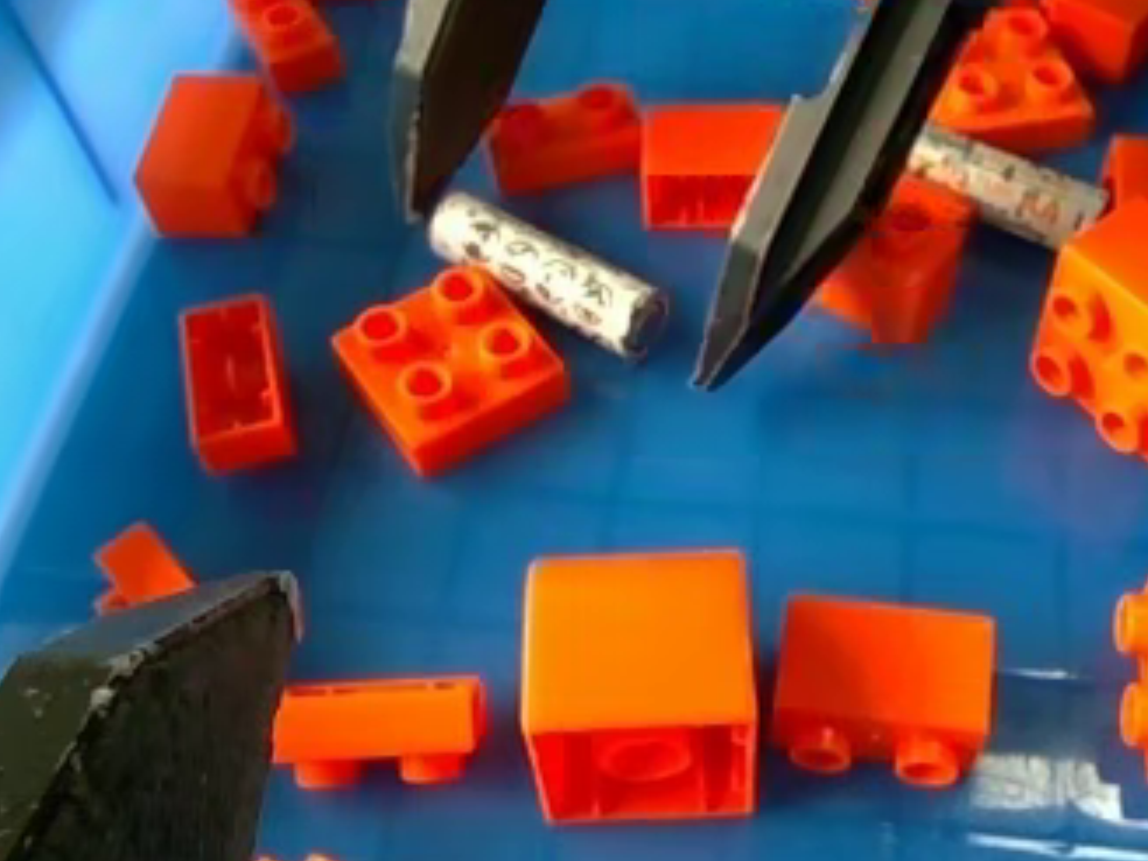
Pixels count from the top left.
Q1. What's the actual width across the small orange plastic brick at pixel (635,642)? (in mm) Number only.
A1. 29

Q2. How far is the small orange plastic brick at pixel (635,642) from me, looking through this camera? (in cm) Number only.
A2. 17.9

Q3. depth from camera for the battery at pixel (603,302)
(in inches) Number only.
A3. 9.2

